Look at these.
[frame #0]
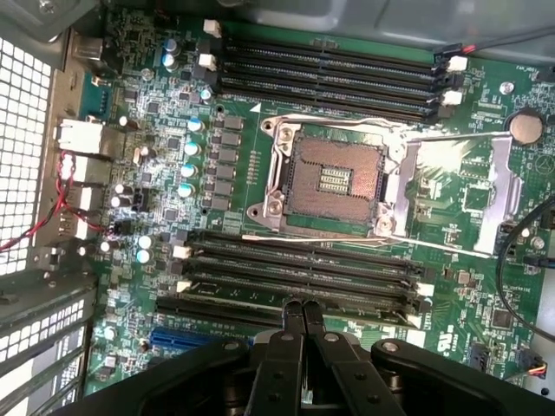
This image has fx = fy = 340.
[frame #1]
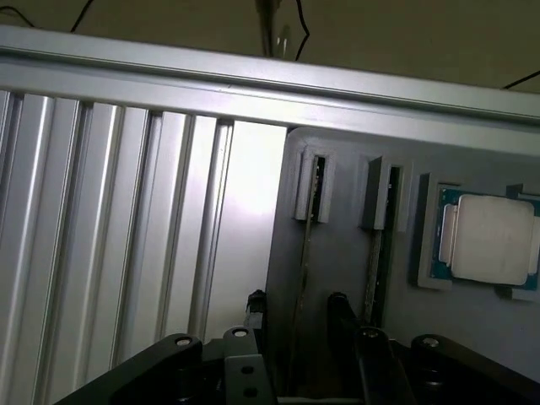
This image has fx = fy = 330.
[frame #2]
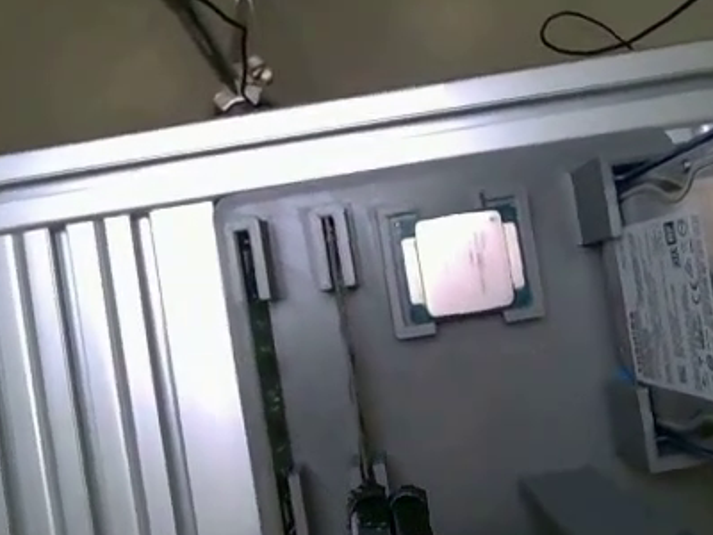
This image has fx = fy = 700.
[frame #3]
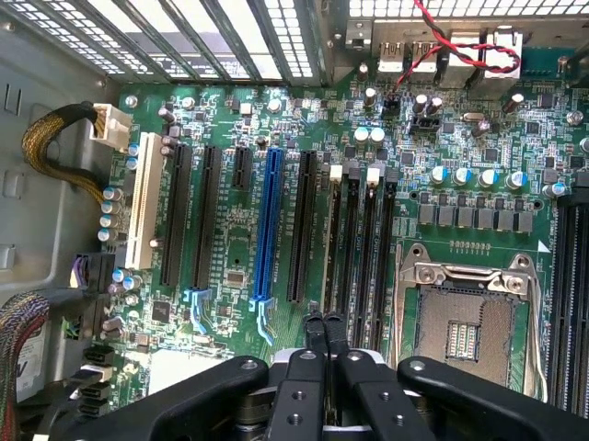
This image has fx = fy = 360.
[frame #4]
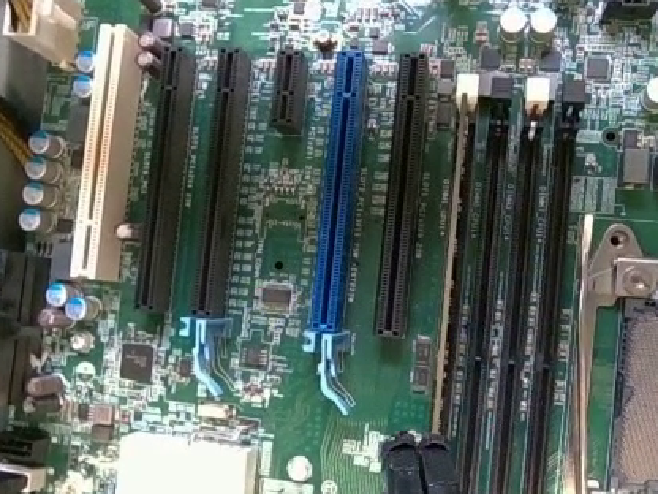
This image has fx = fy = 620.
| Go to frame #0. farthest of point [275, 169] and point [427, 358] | point [275, 169] |
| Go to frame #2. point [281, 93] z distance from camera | 1174 millimeters |
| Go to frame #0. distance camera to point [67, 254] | 209 millimeters |
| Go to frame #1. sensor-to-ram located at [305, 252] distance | 165 millimeters |
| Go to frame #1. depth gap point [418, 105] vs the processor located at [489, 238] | 24 millimeters |
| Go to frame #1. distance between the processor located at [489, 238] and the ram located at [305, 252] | 89 millimeters |
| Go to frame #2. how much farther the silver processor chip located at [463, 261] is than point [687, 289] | 67 millimeters |
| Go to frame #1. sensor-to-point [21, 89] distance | 185 millimeters |
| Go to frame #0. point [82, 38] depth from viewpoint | 195 millimeters |
